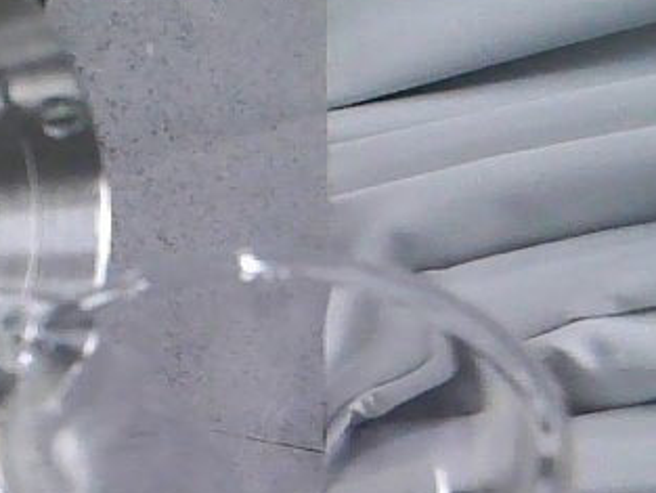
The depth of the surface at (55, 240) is 11.6 centimetres.
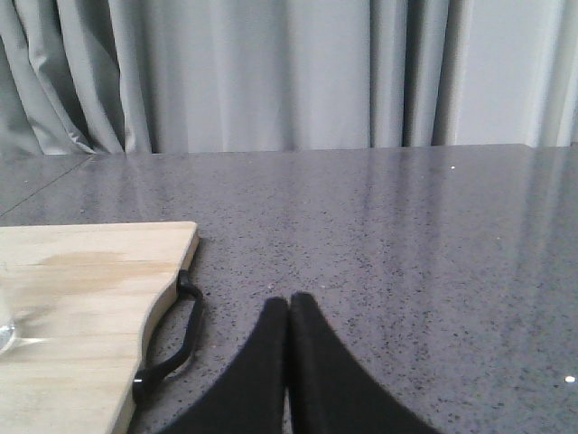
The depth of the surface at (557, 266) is 34.3 centimetres.
